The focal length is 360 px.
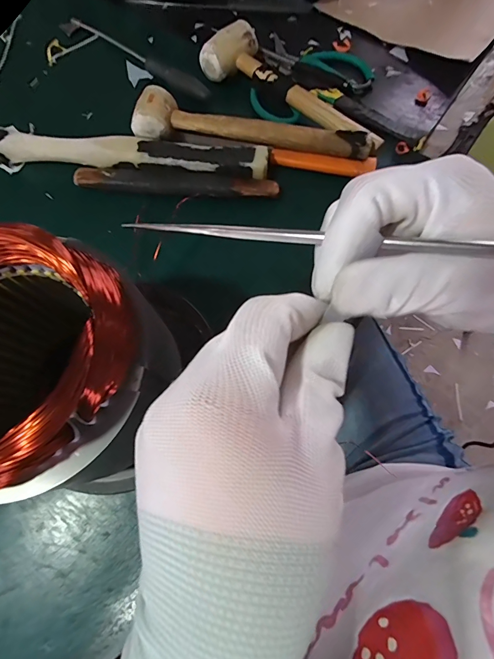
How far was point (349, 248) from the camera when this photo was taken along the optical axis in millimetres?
151

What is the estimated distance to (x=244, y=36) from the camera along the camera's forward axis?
44.8cm

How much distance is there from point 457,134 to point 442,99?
56 mm

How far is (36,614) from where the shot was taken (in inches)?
11.76

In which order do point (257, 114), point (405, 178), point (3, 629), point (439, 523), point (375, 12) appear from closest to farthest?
point (405, 178) < point (439, 523) < point (3, 629) < point (257, 114) < point (375, 12)

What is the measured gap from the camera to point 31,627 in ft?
0.973

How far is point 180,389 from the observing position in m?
0.126

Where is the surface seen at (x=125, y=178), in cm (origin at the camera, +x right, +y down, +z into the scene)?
(-13.6, -16.9, 40.0)

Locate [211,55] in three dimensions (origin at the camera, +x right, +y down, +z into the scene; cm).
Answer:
(-4.3, -33.6, 43.8)

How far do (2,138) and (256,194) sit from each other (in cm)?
30.0

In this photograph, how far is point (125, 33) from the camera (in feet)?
1.685

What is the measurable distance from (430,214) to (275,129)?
11.74 inches

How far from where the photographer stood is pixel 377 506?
32.4 centimetres

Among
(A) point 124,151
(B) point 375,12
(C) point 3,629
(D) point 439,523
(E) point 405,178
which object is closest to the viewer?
(E) point 405,178

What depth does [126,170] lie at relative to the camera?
0.404 metres

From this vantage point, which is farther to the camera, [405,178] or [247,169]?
[247,169]

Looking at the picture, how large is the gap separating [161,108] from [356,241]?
35.4 cm

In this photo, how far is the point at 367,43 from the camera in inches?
20.19

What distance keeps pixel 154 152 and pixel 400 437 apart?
478mm

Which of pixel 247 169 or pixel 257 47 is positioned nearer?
pixel 247 169

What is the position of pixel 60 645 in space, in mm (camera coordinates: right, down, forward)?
(-152, 257, 290)

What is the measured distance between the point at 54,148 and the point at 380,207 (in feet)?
1.373

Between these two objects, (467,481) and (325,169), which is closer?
(467,481)
